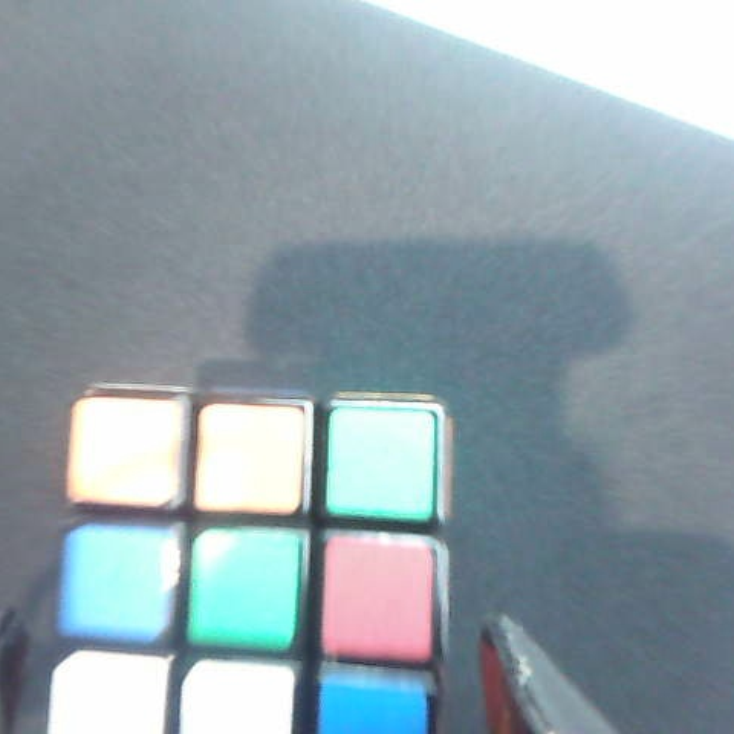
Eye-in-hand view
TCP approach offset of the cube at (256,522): 0.012m
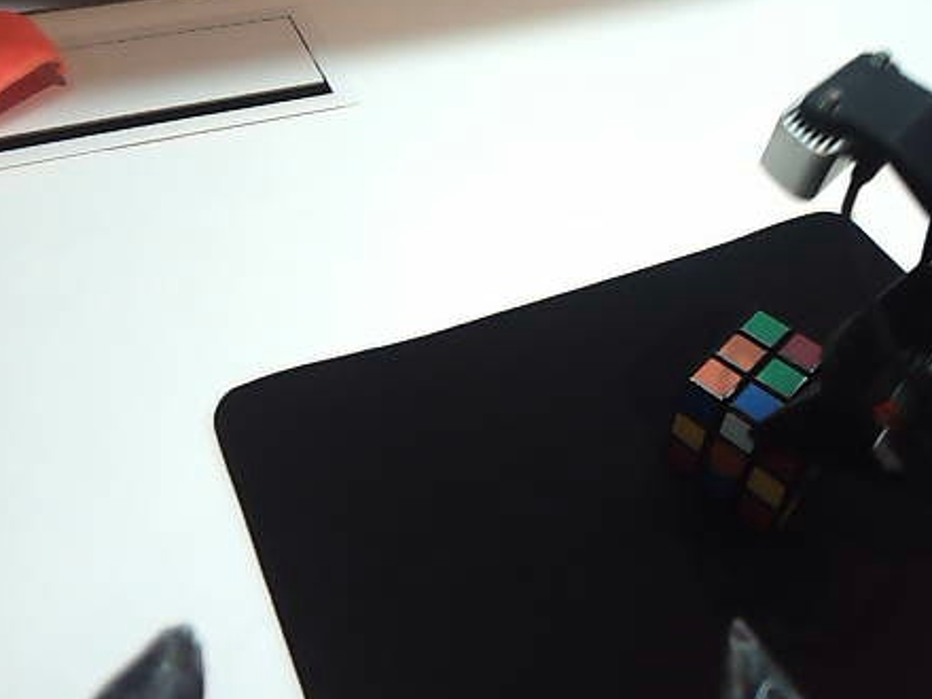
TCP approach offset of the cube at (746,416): 0.240m
